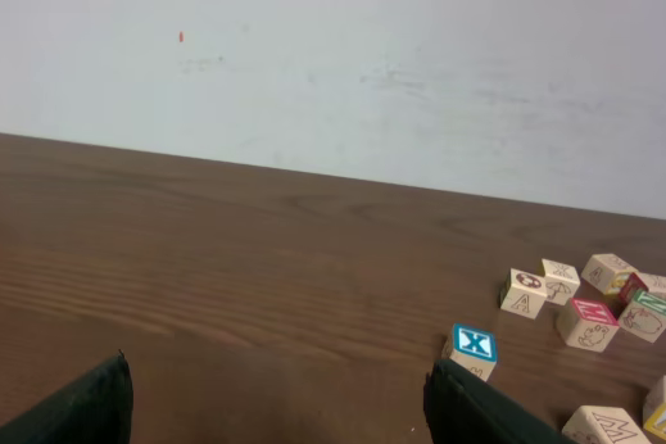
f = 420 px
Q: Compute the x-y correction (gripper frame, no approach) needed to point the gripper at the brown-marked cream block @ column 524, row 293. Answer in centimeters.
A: 22 to the right / 14 down
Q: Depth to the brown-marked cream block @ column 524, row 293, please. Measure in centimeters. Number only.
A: 37
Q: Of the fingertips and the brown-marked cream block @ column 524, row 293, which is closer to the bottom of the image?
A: the fingertips
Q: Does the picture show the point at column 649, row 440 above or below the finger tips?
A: below
